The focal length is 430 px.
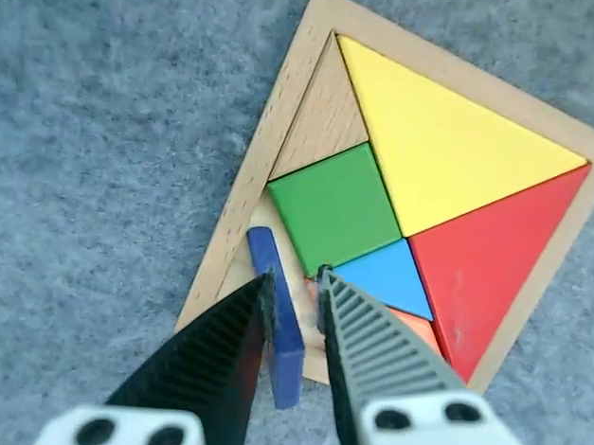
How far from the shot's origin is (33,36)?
12.7cm

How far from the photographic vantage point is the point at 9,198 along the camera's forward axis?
13.7cm

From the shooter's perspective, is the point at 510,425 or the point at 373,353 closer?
the point at 373,353

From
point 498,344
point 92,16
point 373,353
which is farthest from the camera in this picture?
point 498,344

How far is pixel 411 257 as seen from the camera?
14.7 cm

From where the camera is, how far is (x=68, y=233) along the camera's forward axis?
0.467 feet

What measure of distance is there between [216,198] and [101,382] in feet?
0.26

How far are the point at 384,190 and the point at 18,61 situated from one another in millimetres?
119

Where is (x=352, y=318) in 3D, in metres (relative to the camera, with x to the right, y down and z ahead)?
(0.014, 0.024, 0.105)

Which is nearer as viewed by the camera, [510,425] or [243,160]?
[243,160]

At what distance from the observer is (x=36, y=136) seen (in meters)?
0.13

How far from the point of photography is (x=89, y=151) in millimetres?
137

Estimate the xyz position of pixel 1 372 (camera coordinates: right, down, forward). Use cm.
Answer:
(-10.4, 5.3, 15.2)

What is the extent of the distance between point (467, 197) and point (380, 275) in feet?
0.13

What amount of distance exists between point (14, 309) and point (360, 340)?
12.1 cm

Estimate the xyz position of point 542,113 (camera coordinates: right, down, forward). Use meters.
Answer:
(0.080, -0.036, 0.140)

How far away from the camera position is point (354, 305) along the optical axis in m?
0.11

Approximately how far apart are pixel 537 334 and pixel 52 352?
18.3cm

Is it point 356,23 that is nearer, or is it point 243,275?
point 356,23

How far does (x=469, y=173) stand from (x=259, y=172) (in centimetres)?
6.9

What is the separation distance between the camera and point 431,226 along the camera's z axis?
0.476 feet

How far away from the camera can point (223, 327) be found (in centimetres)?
10.5

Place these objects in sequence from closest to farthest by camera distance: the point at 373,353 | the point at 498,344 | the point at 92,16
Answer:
the point at 373,353 → the point at 92,16 → the point at 498,344
